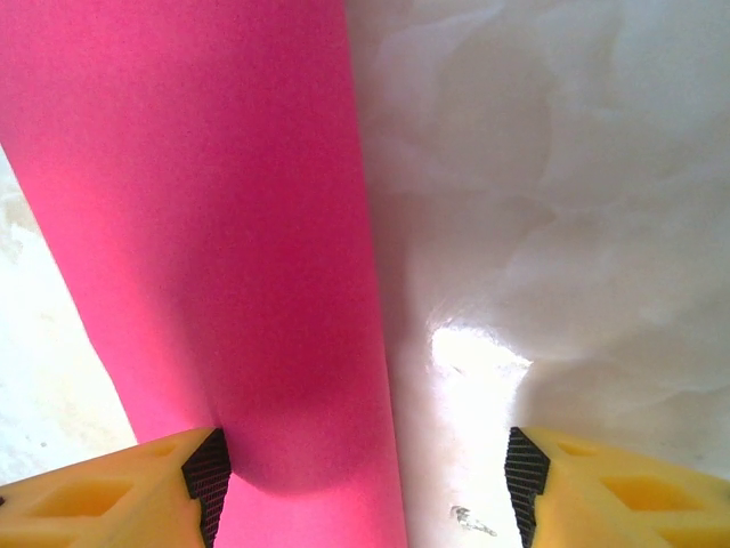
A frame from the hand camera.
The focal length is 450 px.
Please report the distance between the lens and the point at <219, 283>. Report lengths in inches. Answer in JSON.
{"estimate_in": 3.7}
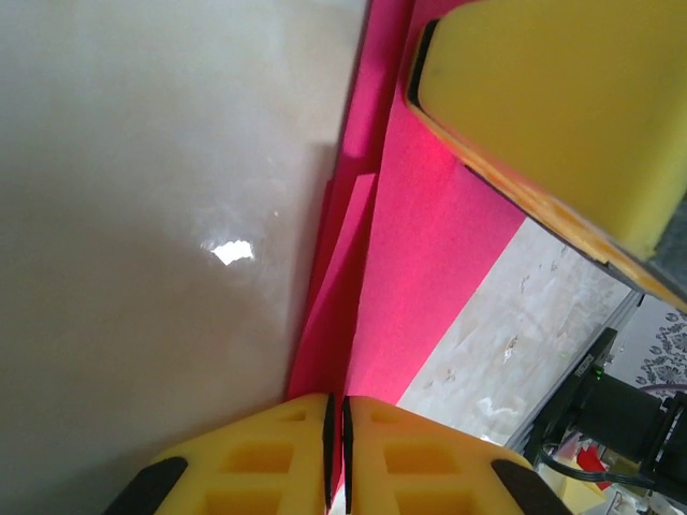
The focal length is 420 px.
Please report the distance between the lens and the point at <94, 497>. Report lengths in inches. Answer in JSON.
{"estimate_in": 2.6}
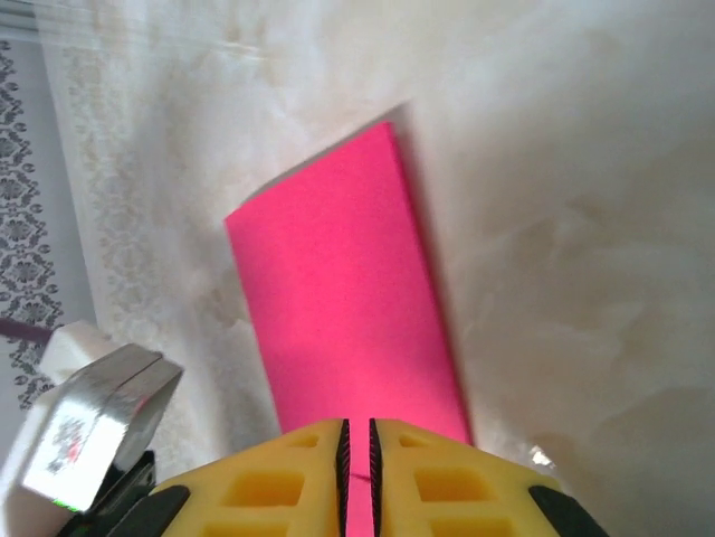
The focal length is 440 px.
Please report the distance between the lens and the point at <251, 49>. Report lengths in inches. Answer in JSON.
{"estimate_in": 5.9}
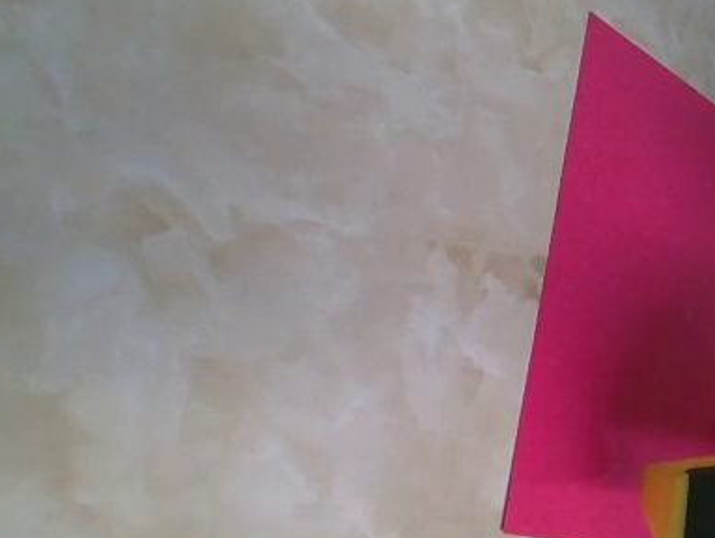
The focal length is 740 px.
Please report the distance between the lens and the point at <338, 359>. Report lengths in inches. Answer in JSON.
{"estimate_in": 8.1}
